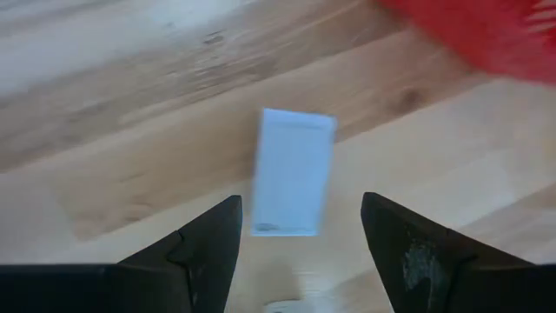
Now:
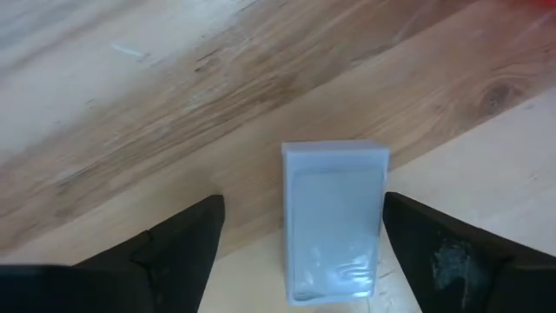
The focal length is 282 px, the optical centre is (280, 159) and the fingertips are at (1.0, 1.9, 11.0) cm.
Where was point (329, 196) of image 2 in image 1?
[292, 146]
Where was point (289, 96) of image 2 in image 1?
[271, 73]
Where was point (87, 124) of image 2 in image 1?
[112, 68]
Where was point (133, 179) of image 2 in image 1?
[140, 118]
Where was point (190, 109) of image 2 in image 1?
[195, 70]
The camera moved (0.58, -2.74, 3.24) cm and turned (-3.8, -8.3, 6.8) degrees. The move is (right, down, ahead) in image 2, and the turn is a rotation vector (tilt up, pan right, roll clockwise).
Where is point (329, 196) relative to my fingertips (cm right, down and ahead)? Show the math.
Match in image 1: (292, 146)
Lens distortion: small
Without the rotation = (292, 146) rotated by (3.8, 8.3, -6.8) degrees = (331, 123)
Disparity in y = 123 - 196 = -73 px
Pixels from centre = 123 - 159 = -36 px
Depth = (focal length * move down - pixels from centre * move ahead) / disparity = (282 * (-2.74) - (-36) * 3.24) / (-73) = (-772.68 - (-116.64)) / (-73) = -656.04 / (-73) = 9.0 cm
Right of the camera = (x - centre x) * depth / focal length = (329 - 280) * 9.0 / 282 = 1.6 cm
Down from the camera = (y - centre y) * depth / focal length = (196 - 159) * 9.0 / 282 = 1.2 cm
Offset = (right, down, depth) - fingertips = (1.6, 1.2, 9.0) - (1.0, 1.9, 11.0) = (0.6, -0.7, -2.0) cm
Between the fingers? maybe
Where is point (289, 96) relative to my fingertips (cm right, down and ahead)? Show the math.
Match in image 1: (271, 73)
Lens distortion: small
Without the rotation = (271, 73) rotated by (3.8, 8.3, -6.8) degrees = (301, 51)
Disparity in y = 51 - 96 = -45 px
Pixels from centre = 51 - 159 = -108 px
Depth = (focal length * move down - pixels from centre * move ahead) / disparity = (282 * (-2.74) - (-108) * 3.24) / (-45) = (-772.68 - (-349.92)) / (-45) = -422.76 / (-45) = 9.4 cm
Right of the camera = (x - centre x) * depth / focal length = (289 - 280) * 9.4 / 282 = 0.3 cm
Down from the camera = (y - centre y) * depth / focal length = (96 - 159) * 9.4 / 282 = -2.1 cm
Offset = (right, down, depth) - fingertips = (0.3, -2.1, 9.4) - (1.0, 1.9, 11.0) = (-0.7, -4.0, -1.6) cm
Between the fingers? no
